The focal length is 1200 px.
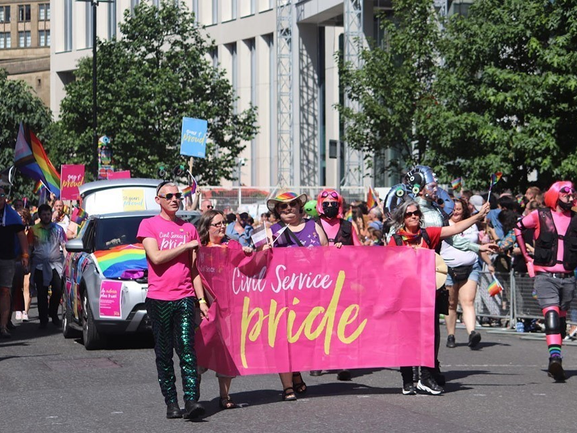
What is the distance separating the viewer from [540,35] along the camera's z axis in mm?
24213

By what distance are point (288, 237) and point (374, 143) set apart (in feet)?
71.5

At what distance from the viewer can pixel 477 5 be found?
83.9 ft

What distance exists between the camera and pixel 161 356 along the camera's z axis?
361 inches

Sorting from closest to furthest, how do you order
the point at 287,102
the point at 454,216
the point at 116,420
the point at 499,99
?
the point at 116,420 < the point at 454,216 < the point at 499,99 < the point at 287,102

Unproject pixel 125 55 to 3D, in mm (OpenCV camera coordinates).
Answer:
(-5607, -5549, 41285)

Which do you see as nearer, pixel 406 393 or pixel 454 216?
pixel 406 393

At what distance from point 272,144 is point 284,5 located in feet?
26.2

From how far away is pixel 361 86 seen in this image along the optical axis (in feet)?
101

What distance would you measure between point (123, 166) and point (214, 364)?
3302cm

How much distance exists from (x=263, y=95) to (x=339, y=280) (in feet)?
183

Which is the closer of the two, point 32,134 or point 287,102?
point 32,134

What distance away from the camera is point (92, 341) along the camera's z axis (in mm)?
14210

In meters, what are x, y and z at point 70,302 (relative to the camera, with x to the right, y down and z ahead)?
(-2.82, 1.11, 15.49)

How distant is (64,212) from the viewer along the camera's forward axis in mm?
22175

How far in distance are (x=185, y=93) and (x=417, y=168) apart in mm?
28801

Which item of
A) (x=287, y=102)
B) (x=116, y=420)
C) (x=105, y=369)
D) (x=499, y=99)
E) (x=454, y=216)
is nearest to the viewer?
(x=116, y=420)

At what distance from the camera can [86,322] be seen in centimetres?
1445

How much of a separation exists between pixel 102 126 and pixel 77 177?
48.4 ft

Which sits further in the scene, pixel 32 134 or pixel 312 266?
pixel 32 134

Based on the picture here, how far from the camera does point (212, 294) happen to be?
9674 mm

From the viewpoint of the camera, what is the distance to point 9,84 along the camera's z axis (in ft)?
204

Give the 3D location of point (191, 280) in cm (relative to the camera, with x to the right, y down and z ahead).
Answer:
(-75, 49, 929)
